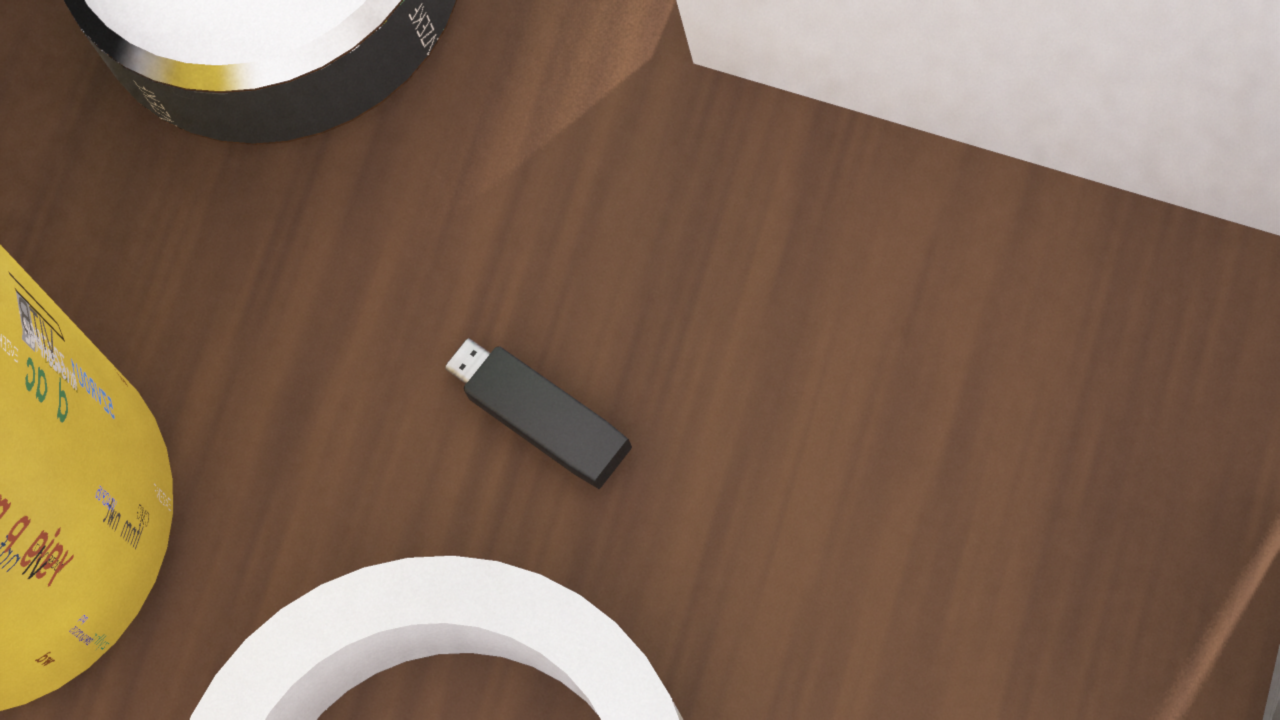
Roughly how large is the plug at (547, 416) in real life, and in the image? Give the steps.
Actual size ≈ 4.3 cm
Edges: (456, 352), (617, 466)
Size in the image = sqrt((617 - 456)^2 + (466 - 352)^2) = 197 px
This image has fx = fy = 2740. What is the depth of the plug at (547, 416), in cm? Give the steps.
Distance from the camera = focal length * actual size / size in the image = 2740 * 4.3 / 197 = 59.8 cm
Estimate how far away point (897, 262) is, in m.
0.567
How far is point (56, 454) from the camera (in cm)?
50.0
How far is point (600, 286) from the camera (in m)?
0.575
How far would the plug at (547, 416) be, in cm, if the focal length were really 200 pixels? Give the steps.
Distance from the camera = focal length * actual size / size in the image = 200 * 4.3 / 197 = 4.4 cm
